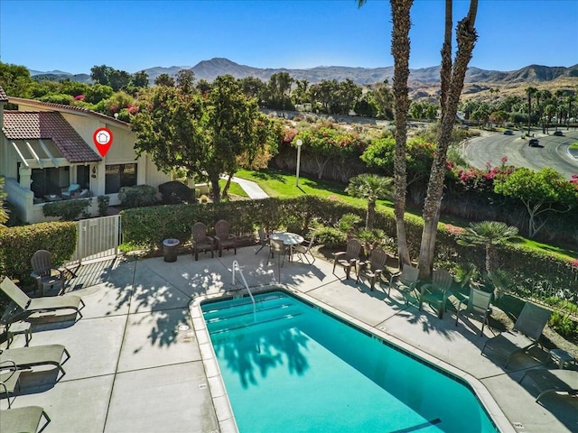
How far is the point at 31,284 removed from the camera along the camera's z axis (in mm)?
12359

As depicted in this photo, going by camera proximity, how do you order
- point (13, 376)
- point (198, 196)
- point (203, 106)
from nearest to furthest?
point (13, 376), point (203, 106), point (198, 196)

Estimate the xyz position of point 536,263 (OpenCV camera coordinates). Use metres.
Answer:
(7.67, 1.47, 12.31)

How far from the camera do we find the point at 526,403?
8.28 meters

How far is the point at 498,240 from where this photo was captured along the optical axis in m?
12.5

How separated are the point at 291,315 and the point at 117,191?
15.8 metres

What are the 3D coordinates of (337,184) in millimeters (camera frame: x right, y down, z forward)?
(3836, -2546, 31500)

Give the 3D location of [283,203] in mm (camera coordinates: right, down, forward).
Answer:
(-274, -611, 18500)

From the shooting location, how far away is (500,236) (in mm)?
12555

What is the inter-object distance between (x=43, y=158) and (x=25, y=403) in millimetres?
16707

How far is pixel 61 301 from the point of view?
10734 millimetres

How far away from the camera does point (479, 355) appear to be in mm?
10008

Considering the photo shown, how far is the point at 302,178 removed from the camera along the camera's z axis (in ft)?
108

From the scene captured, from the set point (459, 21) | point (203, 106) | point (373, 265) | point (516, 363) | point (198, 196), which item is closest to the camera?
point (516, 363)

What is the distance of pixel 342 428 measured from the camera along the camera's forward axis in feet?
25.6

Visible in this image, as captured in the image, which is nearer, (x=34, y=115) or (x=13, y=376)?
(x=13, y=376)

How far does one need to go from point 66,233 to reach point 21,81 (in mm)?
59015

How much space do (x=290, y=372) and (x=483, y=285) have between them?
7.31 metres

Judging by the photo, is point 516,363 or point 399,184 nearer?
point 516,363

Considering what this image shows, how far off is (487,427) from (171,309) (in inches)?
330

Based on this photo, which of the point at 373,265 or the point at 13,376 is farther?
the point at 373,265

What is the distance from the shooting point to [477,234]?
12836 millimetres

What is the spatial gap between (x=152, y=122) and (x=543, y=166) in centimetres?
4374
